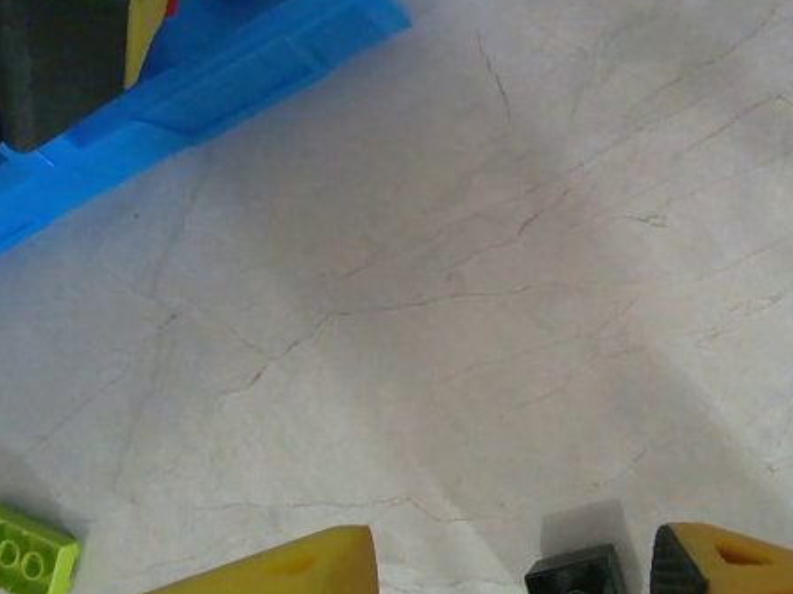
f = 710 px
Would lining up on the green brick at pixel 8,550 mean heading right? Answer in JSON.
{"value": false}
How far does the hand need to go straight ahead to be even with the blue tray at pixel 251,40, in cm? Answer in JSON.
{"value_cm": 21.0}
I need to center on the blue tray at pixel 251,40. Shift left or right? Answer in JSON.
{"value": "left"}
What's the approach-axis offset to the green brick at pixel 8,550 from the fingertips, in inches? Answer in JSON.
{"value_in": 7.0}
